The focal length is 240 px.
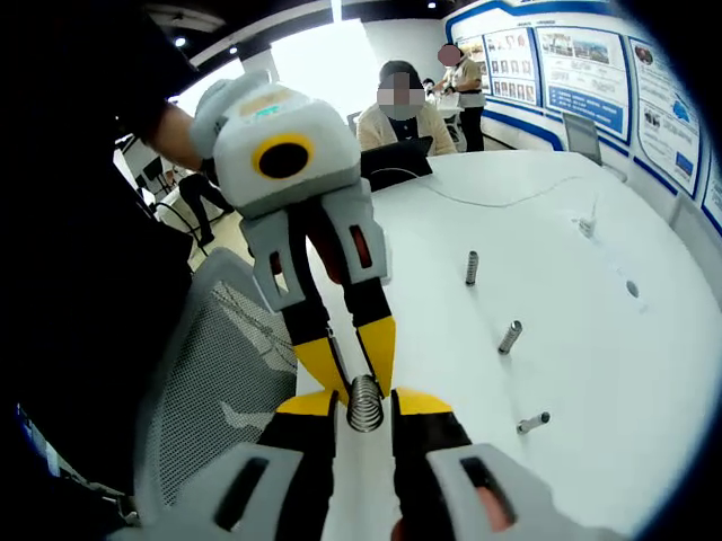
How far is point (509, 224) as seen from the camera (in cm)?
40.3

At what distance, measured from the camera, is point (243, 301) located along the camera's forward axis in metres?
0.310

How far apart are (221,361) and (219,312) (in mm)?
65

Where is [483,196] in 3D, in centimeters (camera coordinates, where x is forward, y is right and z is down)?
(48.8, 27.8, -19.5)

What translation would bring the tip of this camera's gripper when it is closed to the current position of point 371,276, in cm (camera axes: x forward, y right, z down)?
(0.3, -0.1, -6.3)

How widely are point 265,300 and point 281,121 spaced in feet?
0.311

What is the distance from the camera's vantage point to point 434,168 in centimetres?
64.9

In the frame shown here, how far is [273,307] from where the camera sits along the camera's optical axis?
12.7 centimetres

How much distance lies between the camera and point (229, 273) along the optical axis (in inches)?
11.54

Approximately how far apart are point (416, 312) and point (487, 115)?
393.5 cm

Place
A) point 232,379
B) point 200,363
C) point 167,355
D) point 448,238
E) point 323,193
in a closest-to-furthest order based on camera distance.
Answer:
point 323,193 → point 167,355 → point 200,363 → point 232,379 → point 448,238

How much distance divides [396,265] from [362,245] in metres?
0.266

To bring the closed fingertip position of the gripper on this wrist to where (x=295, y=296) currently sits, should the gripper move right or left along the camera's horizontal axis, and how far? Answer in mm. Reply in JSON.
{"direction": "left", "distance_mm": 43}

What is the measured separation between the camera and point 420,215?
48.2 centimetres

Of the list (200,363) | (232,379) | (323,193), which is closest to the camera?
(323,193)

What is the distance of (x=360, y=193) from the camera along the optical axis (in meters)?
0.133

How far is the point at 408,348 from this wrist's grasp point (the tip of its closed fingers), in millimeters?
169

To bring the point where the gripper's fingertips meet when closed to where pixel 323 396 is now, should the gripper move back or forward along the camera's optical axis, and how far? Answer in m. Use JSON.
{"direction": "back", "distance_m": 0.026}

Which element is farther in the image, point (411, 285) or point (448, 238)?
point (448, 238)

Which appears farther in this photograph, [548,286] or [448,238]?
[448,238]

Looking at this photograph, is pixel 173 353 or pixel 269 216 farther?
pixel 173 353

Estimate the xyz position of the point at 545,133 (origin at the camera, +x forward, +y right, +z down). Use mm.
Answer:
(1734, 2062, -1669)

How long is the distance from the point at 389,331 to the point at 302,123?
109 mm

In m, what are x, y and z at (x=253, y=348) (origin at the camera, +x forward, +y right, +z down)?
(0.297, -0.158, 0.098)

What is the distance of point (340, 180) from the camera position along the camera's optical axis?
12.2 cm

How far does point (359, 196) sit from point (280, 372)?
0.948ft

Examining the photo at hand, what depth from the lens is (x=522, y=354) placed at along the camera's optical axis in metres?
0.236
